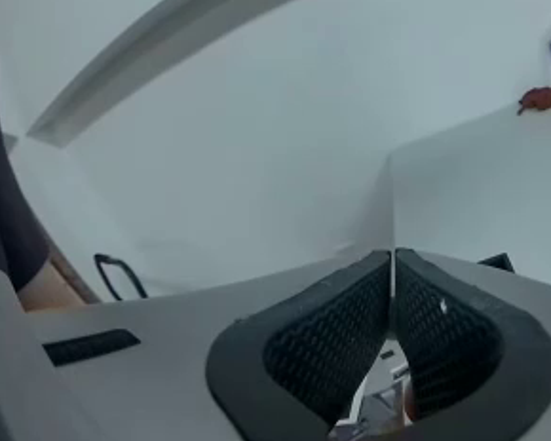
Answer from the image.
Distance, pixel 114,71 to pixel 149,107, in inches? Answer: 7.2 in
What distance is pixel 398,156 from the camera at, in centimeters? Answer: 78.8 cm
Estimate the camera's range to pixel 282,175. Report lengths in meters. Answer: 1.012 m
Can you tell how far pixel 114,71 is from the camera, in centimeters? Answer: 94.6 cm
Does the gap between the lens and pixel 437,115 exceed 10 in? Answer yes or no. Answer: Yes
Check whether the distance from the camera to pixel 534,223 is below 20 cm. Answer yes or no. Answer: No
